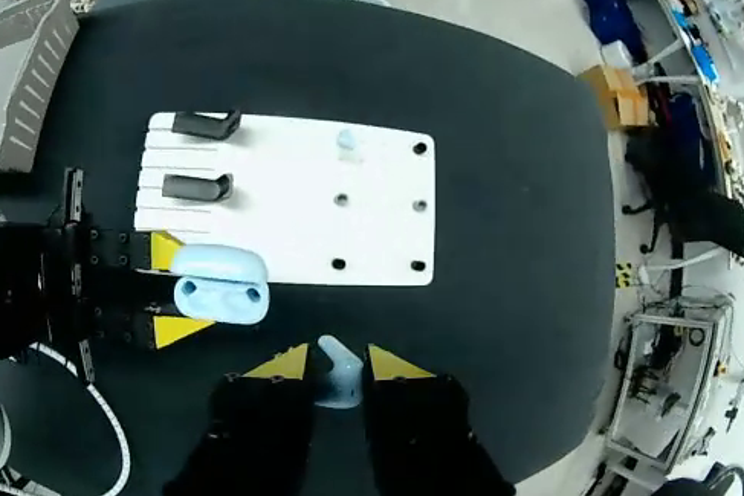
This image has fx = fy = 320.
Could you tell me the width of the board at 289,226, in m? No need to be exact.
0.16 meters

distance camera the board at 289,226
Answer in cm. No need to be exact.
30 centimeters

